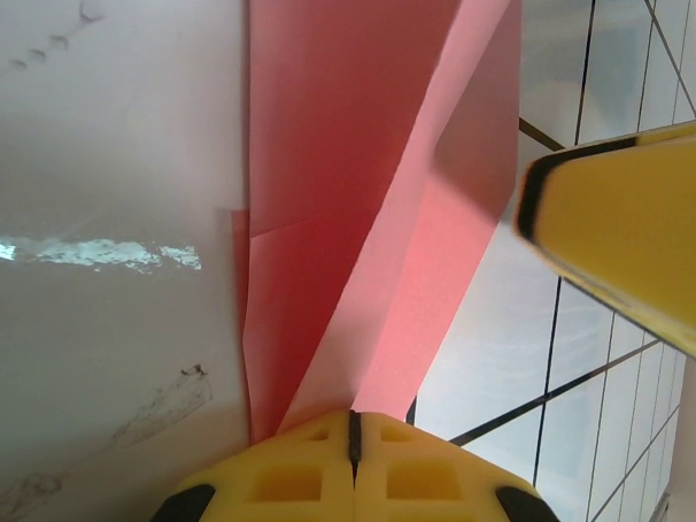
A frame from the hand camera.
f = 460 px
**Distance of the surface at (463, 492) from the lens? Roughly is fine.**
6cm

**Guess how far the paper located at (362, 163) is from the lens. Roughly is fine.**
8cm

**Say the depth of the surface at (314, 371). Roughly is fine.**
9cm

